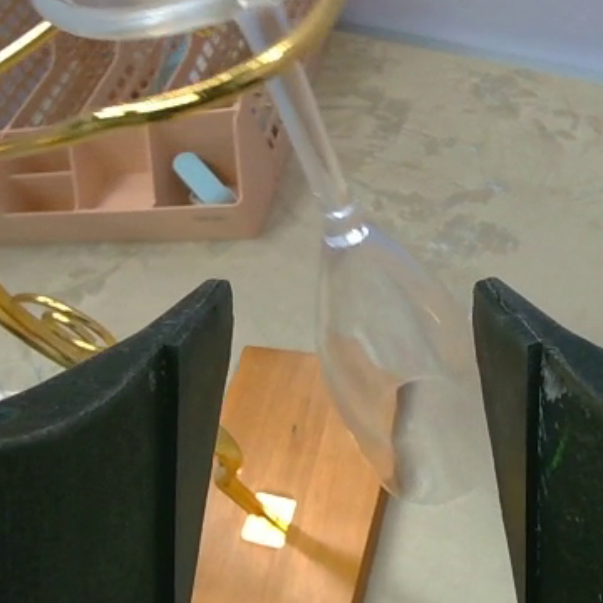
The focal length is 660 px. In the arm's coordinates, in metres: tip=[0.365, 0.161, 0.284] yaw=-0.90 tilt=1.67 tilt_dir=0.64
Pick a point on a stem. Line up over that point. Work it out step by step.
Stem: at (267, 24)
Where the gripper would land: (352, 291)
Error right in the picture ~ 0.006 m, ignoring height (the point only appears left of the landing spot because of the viewpoint)
Error up in the picture ~ -0.004 m
Picture right, in the arm's axes = (cos(yaw), sin(yaw)) = (cos(-0.90), sin(-0.90)) = (0.622, -0.783)
Picture up, in the arm's axes = (-sin(yaw), cos(yaw)) = (0.783, 0.622)
Move = error right * picture right + error up * picture up = 0.006 * (0.622, -0.783) + (-0.004) * (0.783, 0.622) = (0.001, -0.007) m
New position = tip + move = (0.365, 0.161) + (0.001, -0.007) = (0.366, 0.154) m
Distance to move = sqrt(0.001**2 + (-0.007)**2) = 0.007 m
Lined up before the move (within 0.02 m)? 0.007 < 0.02, so yes
